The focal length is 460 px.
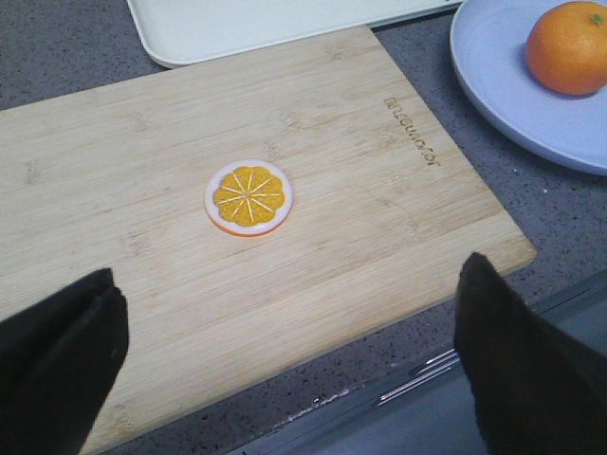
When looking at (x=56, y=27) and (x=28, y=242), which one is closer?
(x=28, y=242)

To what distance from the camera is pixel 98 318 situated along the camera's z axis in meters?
0.086

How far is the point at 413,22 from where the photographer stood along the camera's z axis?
436 millimetres

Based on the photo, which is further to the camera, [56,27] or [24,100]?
[56,27]

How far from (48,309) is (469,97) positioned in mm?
341

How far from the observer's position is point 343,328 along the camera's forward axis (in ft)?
0.868

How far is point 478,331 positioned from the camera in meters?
0.094

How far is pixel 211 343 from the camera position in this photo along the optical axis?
25.6cm

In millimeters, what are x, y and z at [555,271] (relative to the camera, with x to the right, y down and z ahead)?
(162, 42, 303)

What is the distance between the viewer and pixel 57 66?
14.84 inches

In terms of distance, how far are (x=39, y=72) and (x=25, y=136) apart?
0.082 m

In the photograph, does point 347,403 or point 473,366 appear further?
point 347,403

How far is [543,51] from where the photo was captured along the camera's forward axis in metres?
0.369

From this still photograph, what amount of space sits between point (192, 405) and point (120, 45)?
30.0cm

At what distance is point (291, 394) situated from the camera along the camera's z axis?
0.255m

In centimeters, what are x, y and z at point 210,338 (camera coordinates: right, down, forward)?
(-5.2, 7.3, 25.7)

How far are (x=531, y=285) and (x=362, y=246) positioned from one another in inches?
4.33

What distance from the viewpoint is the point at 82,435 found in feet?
0.279

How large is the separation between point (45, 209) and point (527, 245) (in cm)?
30.5

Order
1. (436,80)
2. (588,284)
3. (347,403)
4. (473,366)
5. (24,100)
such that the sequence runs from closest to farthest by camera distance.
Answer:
(473,366)
(347,403)
(588,284)
(24,100)
(436,80)

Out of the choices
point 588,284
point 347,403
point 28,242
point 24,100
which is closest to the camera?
point 347,403

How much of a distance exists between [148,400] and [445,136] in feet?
0.851

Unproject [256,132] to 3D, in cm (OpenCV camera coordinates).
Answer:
(-3.5, -5.4, 33.7)
